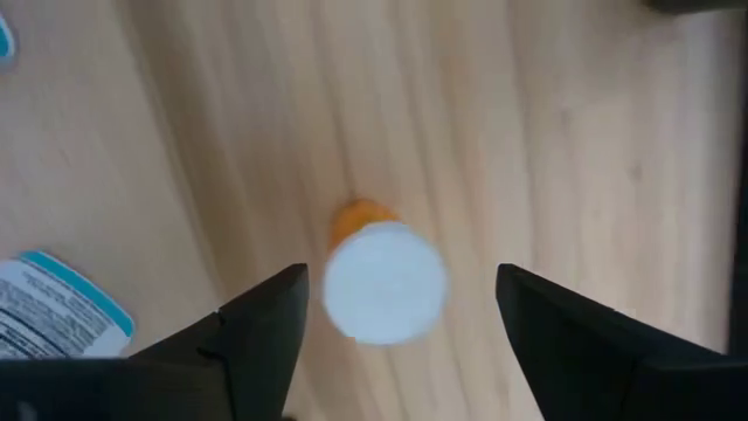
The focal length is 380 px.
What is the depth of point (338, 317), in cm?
13.9
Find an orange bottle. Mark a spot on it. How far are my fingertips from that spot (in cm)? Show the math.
Where the fingertips would meet: at (409, 277), depth: about 10.9 cm
Orange bottle: at (383, 281), depth: about 13.7 cm
Forward = object depth - fingertip depth = 13.7 - 10.9 = 2.8 cm
Right of the fingertips: about -0.7 cm
Down from the fingertips: about 0.6 cm
Total distance = sqrt(forward^2 + right^2 + down^2) = sqrt(2.8^2 + (-0.7)^2 + 0.6^2) = 2.9 cm
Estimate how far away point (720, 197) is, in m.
0.228
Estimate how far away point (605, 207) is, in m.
0.219
